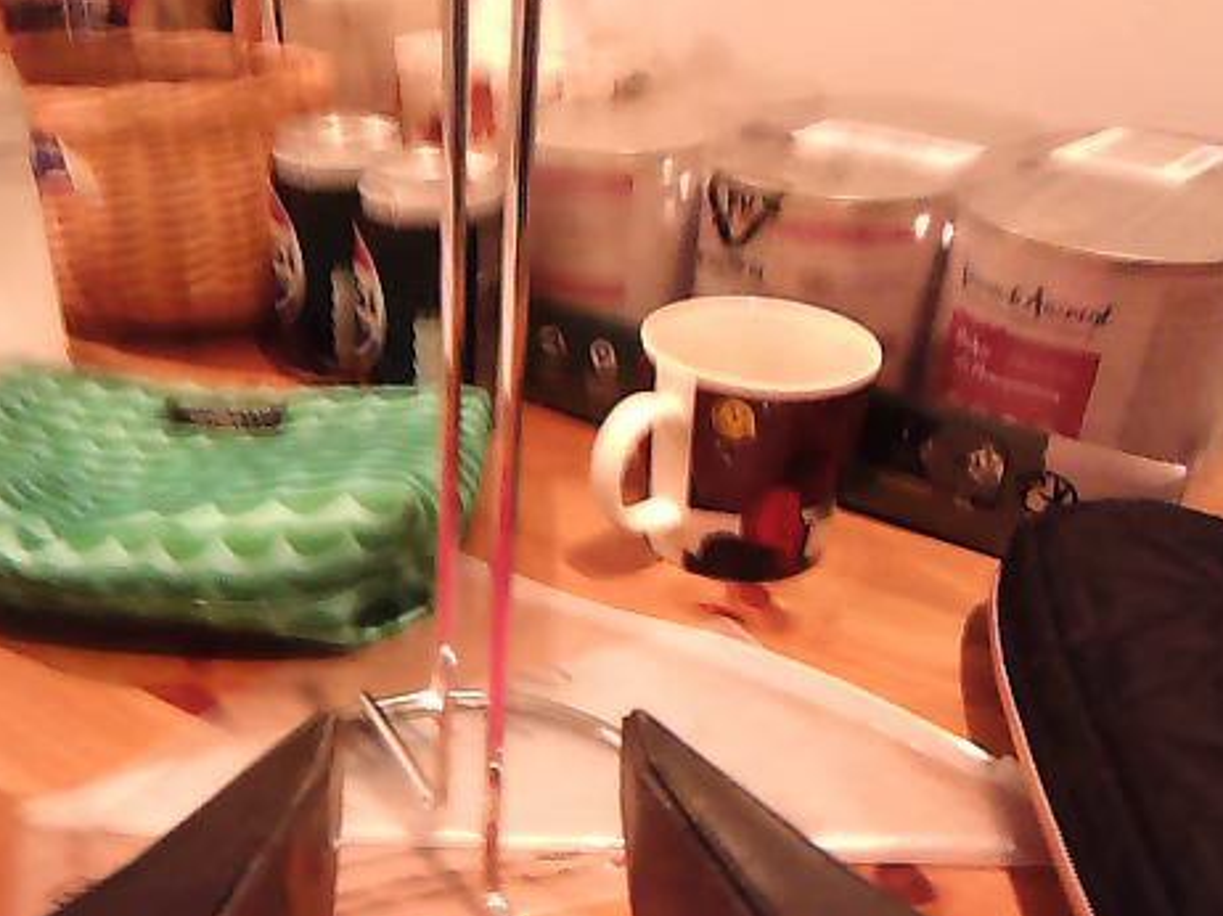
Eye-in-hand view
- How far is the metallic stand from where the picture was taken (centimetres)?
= 35.8
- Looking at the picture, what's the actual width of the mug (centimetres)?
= 7.7
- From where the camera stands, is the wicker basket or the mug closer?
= mug
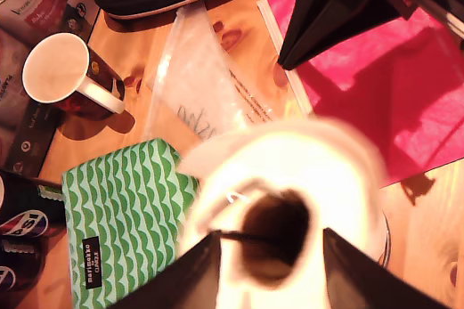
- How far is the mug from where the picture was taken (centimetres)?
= 43.6
